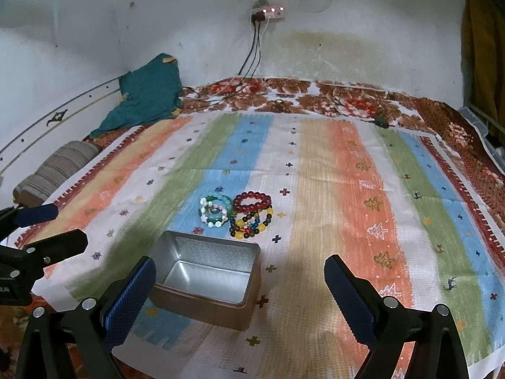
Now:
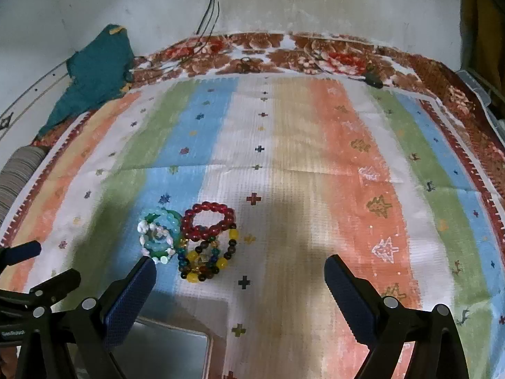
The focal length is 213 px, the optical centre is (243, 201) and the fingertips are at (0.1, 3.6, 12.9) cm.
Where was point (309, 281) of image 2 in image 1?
[321, 243]
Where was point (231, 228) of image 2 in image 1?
[268, 208]
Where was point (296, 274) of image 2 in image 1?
[313, 237]
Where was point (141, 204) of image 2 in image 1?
[199, 191]
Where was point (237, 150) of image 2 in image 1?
[273, 164]
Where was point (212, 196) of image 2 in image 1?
[255, 189]
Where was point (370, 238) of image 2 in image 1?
[365, 222]
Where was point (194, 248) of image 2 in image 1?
[242, 218]
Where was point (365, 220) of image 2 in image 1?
[362, 211]
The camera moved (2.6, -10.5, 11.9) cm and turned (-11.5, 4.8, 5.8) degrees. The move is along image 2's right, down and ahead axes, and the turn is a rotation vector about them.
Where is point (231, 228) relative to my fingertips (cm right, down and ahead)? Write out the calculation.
Match in image 1: (268, 208)
Lens distortion: small
Without the rotation = (268, 208) rotated by (11.5, -4.8, -5.8) degrees = (249, 163)
Parallax in y = 163 - 228 = -65 px
Pixels from centre = 163 - 201 = -38 px
Depth = (focal length × move down - pixels from centre × move ahead) / parallax = (213 × (-10.5) - (-38) × 11.9) / (-65) = (-2236.5 - (-452.2)) / (-65) = -1784.3 / (-65) = 27.5 cm
Right of the camera = (x - centre x) × depth / focal length = (231 - 243) × 27.5 / 213 = -1.5 cm
Down from the camera = (y - centre y) × depth / focal length = (228 - 201) × 27.5 / 213 = 3.5 cm
From the fingertips = (right, down, depth) - fingertips = (-1.5, 3.5, 27.5) - (0.1, 3.6, 12.9) = (-1.6, -0.1, 14.6) cm
Would closing now pinch that exact spot? no
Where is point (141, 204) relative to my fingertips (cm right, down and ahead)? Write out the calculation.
Match in image 1: (199, 191)
Lens distortion: small
Without the rotation = (199, 191) rotated by (11.5, -4.8, -5.8) degrees = (175, 152)
Parallax in y = 152 - 204 = -52 px
Pixels from centre = 152 - 201 = -49 px
Depth = (focal length × move down - pixels from centre × move ahead) / parallax = (213 × (-10.5) - (-49) × 11.9) / (-52) = (-2236.5 - (-583.1)) / (-52) = -1653.4 / (-52) = 31.8 cm
Right of the camera ≈ -16.6 cm
Down from the camera ≈ 0.5 cm
From the fingertips = (right, down, depth) - fingertips = (-16.6, 0.5, 31.8) - (0.1, 3.6, 12.9) = (-16.7, -3.1, 18.9) cm
Would closing now pinch that exact spot? no
